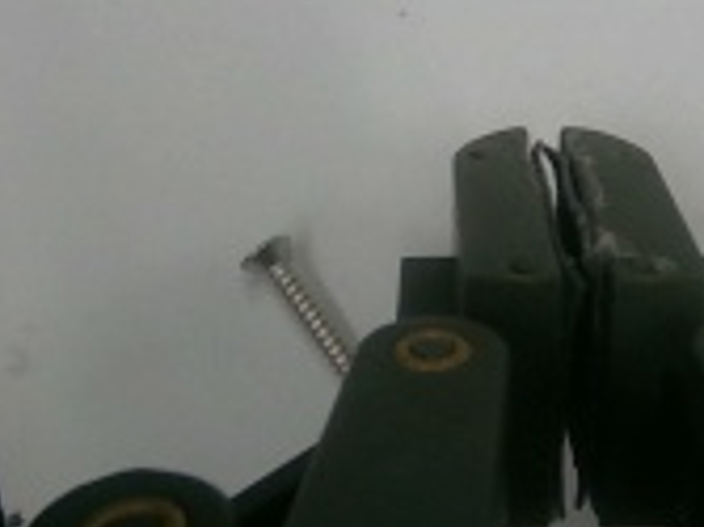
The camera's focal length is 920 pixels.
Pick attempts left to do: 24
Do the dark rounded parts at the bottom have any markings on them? Yes, they have brassy, gold-coloured rings on them.
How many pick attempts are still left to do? There are 24 pick attempts left to do.
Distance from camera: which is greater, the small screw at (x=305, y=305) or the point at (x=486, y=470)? small screw at (x=305, y=305)
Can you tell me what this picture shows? A dark robotic gripper is seen over a pale, plain surface with a metal screw lying on it.
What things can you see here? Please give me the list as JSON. ["screw", "dark gripper", "pale surface"]
